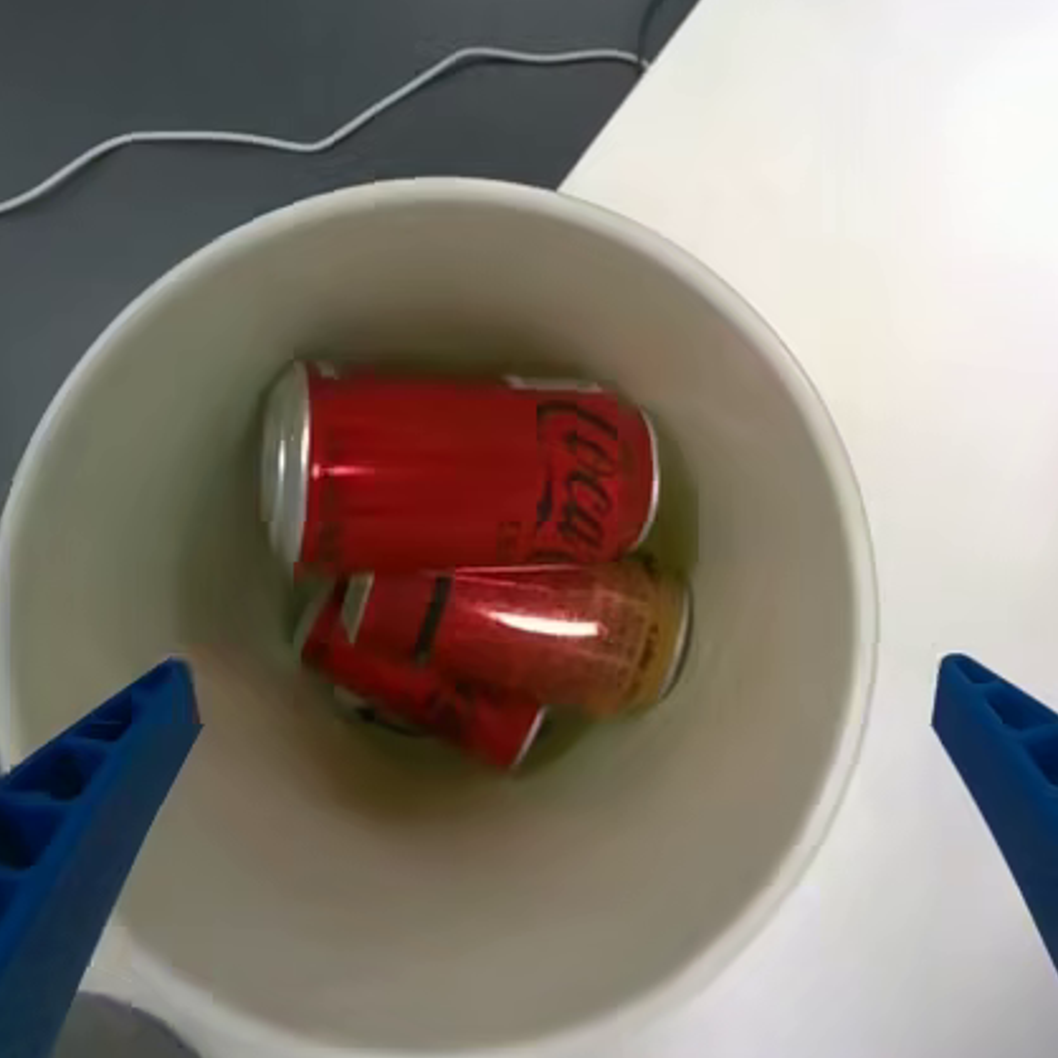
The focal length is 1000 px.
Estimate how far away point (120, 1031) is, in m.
0.396
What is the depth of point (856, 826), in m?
0.452
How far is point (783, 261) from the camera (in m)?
0.499
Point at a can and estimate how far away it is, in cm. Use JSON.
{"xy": [360, 469], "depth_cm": 28.8}
